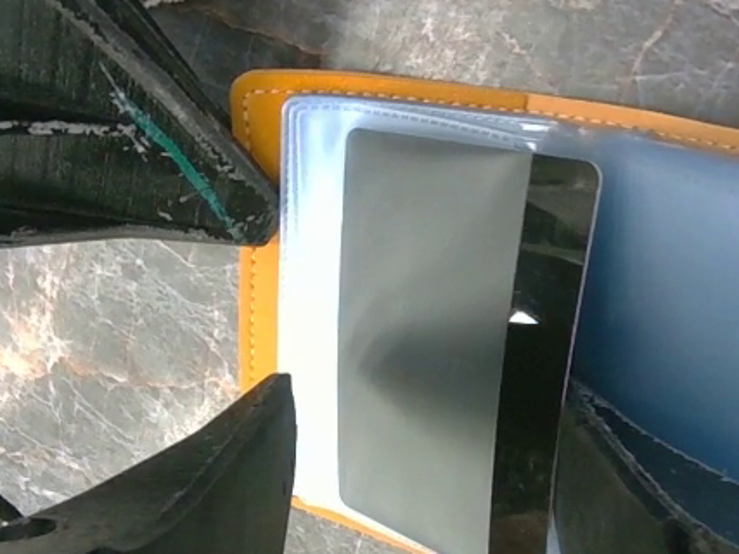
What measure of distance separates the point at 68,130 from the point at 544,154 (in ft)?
0.26

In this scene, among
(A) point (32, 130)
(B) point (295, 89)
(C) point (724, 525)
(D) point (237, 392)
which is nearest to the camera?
(C) point (724, 525)

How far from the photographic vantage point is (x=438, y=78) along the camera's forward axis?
0.478ft

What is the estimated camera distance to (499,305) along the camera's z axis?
5.26 inches

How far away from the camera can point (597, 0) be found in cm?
13.0

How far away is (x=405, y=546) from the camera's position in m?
0.17

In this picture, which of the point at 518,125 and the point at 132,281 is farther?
the point at 132,281

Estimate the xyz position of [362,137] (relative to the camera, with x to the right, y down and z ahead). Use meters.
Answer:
(-0.001, -0.026, 0.144)

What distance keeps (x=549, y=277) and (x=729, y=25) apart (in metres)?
0.05

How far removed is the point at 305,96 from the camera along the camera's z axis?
0.15 m

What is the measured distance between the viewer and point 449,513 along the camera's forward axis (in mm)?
152

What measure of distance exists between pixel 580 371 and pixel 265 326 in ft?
0.24

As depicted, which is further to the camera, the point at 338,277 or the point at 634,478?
the point at 338,277

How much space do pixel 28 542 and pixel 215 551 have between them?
0.089ft

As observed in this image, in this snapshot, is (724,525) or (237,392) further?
(237,392)

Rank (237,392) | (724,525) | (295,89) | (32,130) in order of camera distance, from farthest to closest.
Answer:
(237,392) > (295,89) > (32,130) > (724,525)

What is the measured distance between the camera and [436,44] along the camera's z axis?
144 mm

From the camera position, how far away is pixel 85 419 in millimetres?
213

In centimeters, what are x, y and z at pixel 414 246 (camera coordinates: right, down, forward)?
(0.9, -0.6, 14.2)

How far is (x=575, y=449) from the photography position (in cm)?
11.6

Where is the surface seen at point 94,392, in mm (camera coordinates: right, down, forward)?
(-74, 32, 209)

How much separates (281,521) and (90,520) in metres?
0.06
